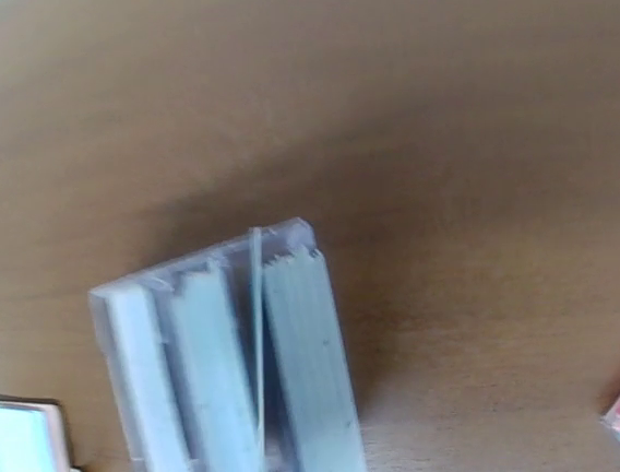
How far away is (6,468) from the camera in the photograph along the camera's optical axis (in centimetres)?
23.3

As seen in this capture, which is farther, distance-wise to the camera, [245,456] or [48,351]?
[48,351]

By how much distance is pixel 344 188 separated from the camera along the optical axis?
0.20 meters

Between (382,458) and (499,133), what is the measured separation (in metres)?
0.16

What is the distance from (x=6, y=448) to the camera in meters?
0.23

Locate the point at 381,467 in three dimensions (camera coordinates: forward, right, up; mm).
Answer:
(190, 34, -104)

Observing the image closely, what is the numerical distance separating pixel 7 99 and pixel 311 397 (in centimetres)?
29.7

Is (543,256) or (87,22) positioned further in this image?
(87,22)

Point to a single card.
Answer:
(258,354)

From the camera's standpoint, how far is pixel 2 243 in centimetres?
25.2

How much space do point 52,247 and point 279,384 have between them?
0.608ft

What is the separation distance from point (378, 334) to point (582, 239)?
4.09 inches

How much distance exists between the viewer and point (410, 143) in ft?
0.66

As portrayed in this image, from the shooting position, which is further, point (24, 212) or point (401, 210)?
point (24, 212)

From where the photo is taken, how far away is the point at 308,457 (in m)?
0.12

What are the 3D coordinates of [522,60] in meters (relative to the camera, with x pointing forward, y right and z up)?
(0.192, 0.103, 0.087)

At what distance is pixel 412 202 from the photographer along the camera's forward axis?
19.8cm

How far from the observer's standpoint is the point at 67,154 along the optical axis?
24.4 centimetres
